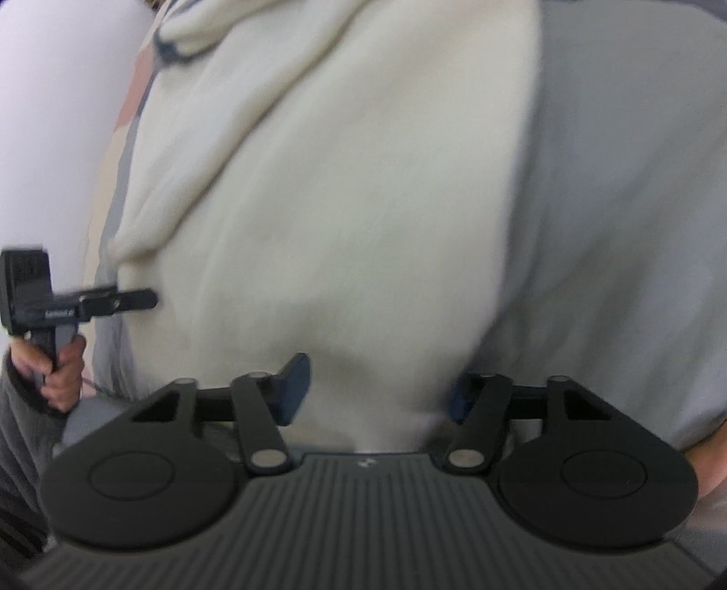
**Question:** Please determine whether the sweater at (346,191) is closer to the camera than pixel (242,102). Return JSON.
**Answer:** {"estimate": true}

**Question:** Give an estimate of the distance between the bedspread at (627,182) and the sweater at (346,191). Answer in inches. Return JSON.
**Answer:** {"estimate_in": 5.3}

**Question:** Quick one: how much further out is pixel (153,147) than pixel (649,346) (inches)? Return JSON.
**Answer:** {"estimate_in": 7.0}

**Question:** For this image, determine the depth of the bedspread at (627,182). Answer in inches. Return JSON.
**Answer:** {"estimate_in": 4.6}

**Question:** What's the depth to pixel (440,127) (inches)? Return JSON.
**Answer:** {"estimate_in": 5.6}

